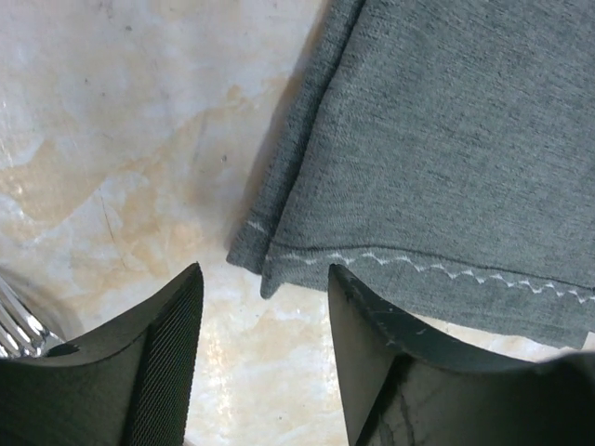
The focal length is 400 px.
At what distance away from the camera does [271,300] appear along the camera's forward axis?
0.660 ft

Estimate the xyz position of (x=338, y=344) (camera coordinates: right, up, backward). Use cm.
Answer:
(1.2, -3.6, -12.2)

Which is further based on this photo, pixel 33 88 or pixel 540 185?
pixel 540 185

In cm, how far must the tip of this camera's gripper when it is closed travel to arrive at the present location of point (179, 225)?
4.7

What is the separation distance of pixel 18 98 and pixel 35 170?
2.6 cm

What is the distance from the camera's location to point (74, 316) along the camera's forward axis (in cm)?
17.1

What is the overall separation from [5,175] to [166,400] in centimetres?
10.8

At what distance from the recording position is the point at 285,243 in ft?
0.567

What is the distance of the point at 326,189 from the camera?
176 mm

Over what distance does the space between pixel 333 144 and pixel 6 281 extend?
14.6cm

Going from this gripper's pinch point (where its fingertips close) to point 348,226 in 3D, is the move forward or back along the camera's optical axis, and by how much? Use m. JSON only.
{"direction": "forward", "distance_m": 0.043}

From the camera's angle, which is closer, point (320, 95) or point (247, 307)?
point (320, 95)

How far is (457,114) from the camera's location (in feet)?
0.610

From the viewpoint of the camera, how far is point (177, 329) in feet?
0.325

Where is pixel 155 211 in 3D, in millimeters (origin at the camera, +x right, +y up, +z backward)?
(-59, 5, -162)

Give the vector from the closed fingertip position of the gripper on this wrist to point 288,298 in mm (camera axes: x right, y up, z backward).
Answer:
(7, -19, -55)

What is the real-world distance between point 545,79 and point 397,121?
75 mm

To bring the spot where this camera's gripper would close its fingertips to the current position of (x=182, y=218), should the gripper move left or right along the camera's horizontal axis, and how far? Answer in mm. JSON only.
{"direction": "left", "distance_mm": 37}

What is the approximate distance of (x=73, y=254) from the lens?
0.522ft

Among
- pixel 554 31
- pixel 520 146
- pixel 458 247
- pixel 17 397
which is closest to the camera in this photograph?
pixel 17 397

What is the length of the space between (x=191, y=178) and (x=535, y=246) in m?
0.201

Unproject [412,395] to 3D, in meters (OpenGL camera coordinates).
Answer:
(0.018, -0.027, -0.063)

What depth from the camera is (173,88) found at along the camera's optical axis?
14.4cm

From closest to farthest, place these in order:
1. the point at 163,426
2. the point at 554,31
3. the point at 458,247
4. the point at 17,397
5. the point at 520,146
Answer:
1. the point at 17,397
2. the point at 163,426
3. the point at 554,31
4. the point at 520,146
5. the point at 458,247

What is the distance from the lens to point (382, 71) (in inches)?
6.41

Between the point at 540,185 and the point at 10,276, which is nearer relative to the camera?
the point at 10,276

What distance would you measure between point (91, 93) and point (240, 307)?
11.5cm
